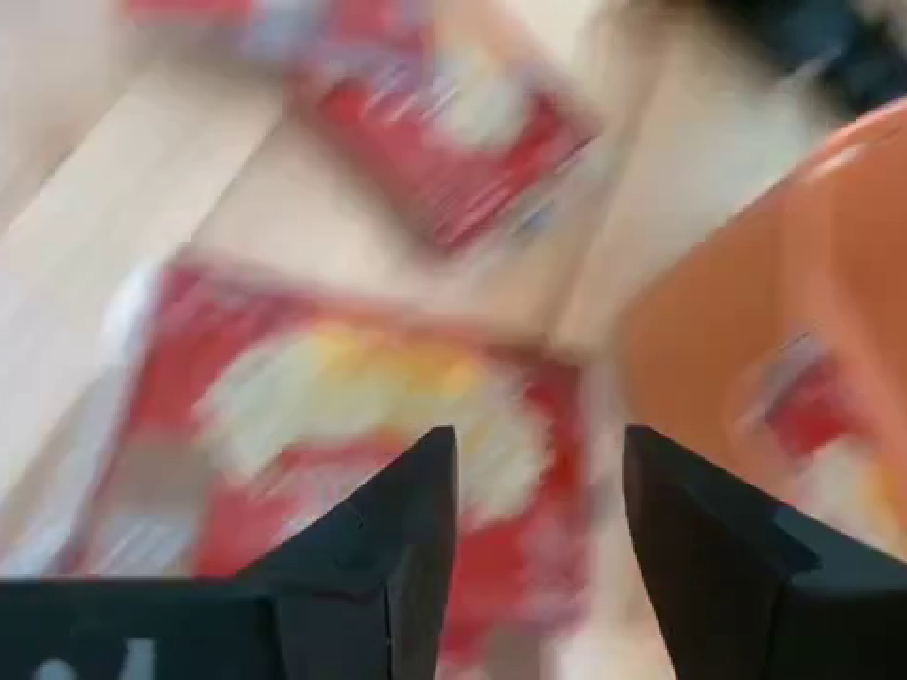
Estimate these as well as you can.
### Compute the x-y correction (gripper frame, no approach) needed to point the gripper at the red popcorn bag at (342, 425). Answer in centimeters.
You'd move 5.9 cm left and 4.0 cm down.

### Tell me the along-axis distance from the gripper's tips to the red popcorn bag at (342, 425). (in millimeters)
It's 82 mm.

